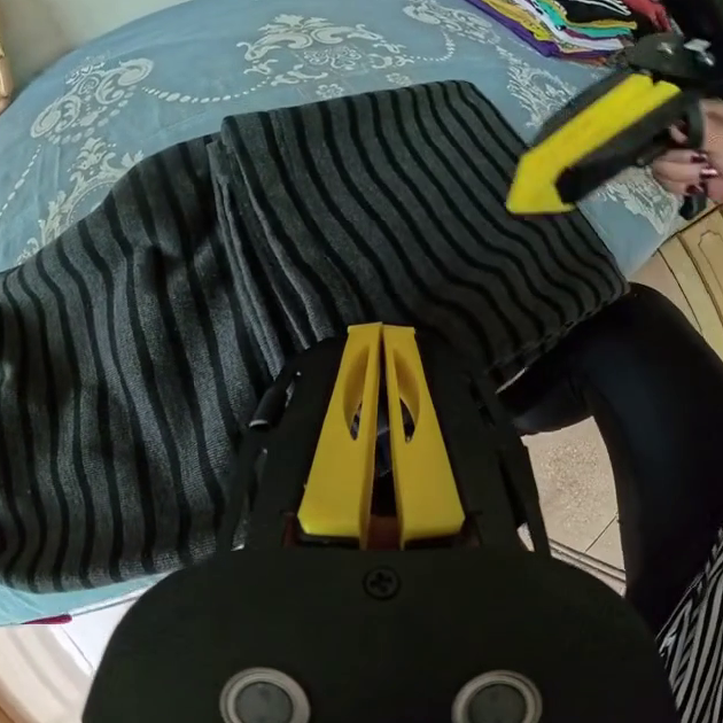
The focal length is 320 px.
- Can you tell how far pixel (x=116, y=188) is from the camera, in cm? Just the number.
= 23.8
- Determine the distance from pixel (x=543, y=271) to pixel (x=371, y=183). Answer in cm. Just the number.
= 19.4
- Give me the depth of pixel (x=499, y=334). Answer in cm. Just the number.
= 25.9
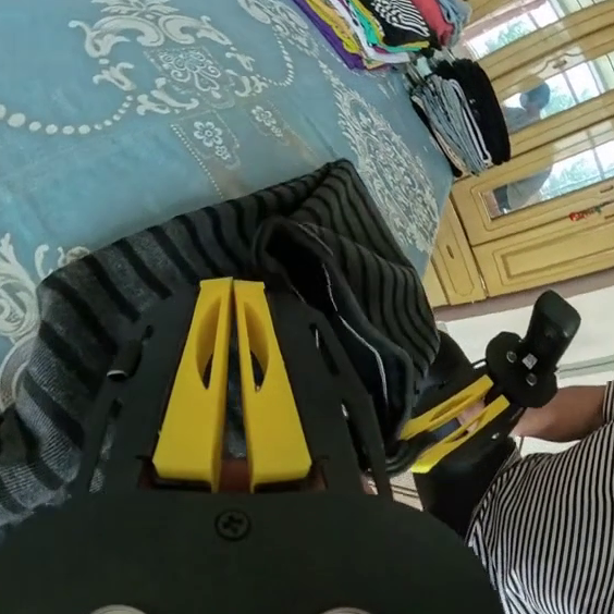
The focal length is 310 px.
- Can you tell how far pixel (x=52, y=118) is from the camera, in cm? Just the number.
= 20.2
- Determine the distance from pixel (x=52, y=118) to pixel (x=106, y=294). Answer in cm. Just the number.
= 21.8
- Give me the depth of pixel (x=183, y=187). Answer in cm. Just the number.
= 31.1
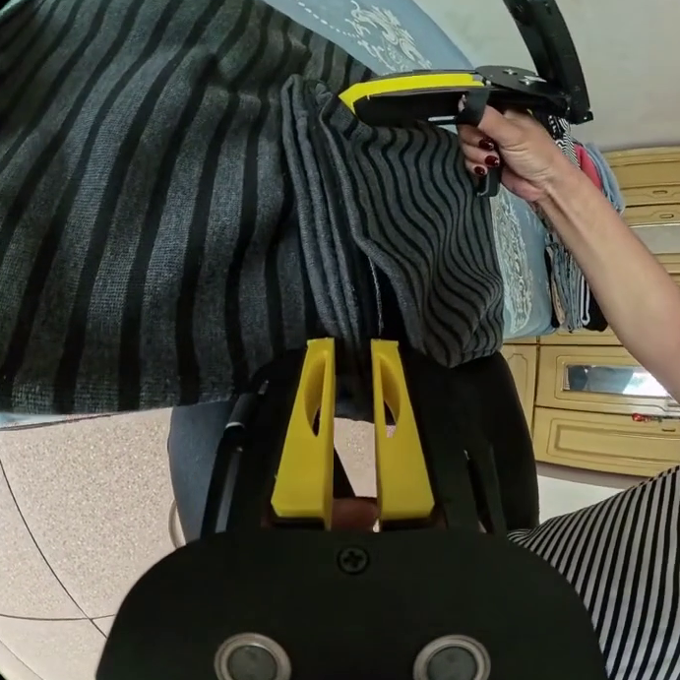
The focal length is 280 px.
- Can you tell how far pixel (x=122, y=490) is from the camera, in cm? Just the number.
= 59.3
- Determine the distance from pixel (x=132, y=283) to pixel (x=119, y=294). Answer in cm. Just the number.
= 1.0
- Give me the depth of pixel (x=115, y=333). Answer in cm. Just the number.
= 12.3
